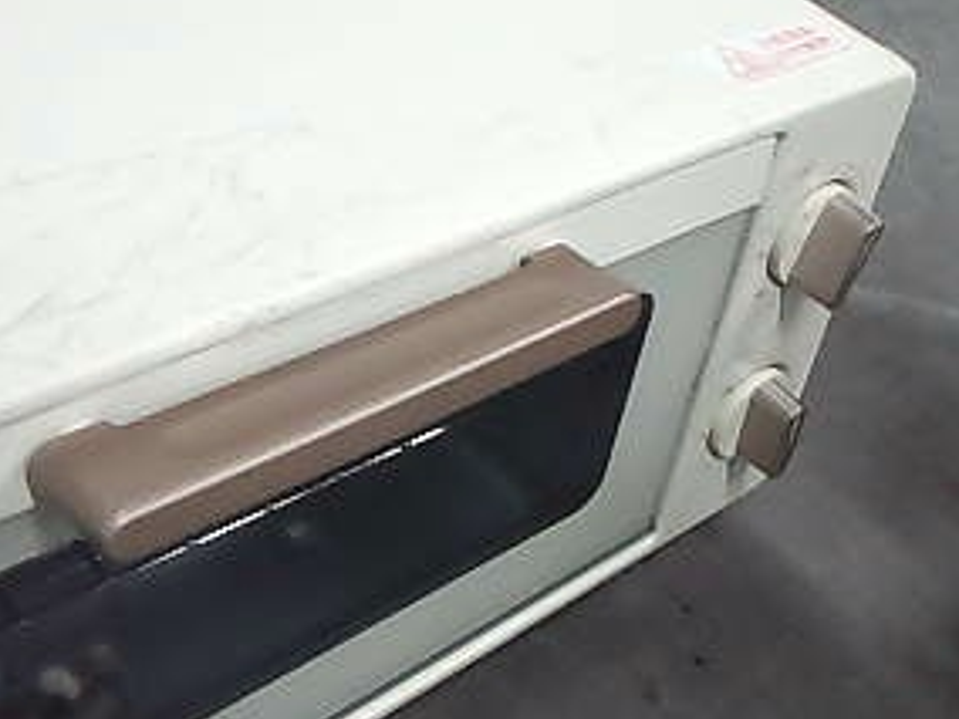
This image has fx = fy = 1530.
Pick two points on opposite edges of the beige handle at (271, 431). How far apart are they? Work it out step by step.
Physical span ≈ 13.2 cm
Endpoints: (64, 511), (635, 292)
Apparent span = √((635 - 64)² + (511 - 292)²) = 612 px
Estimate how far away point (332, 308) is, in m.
0.318
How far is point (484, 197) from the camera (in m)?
0.350
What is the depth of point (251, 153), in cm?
34.2
